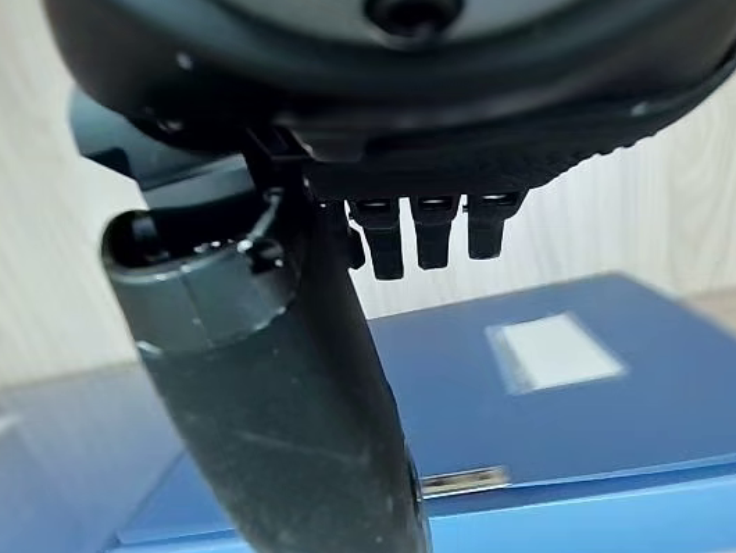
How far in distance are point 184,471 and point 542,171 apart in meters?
0.226

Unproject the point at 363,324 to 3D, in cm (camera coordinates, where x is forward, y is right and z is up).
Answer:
(7.3, -0.1, -0.8)

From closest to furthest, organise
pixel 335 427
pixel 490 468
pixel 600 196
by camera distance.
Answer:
1. pixel 335 427
2. pixel 490 468
3. pixel 600 196

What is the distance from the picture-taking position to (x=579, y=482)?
5.88 inches

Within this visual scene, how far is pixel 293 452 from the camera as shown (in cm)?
6.5

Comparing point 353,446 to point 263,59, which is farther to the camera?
point 353,446

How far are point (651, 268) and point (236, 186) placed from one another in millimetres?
385

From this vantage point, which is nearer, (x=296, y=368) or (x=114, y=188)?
(x=296, y=368)

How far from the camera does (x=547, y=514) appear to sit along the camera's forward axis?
145 mm

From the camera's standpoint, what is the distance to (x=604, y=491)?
14.3cm

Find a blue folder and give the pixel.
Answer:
[599,395]

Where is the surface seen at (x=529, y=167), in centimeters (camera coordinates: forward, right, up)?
(6.8, 2.6, 1.8)

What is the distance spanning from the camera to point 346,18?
0.141 feet

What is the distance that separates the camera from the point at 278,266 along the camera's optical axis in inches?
2.21

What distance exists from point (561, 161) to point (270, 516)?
0.251ft

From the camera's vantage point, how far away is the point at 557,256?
1.141 feet

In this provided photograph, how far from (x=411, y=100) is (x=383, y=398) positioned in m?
0.049

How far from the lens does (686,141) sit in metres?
0.314
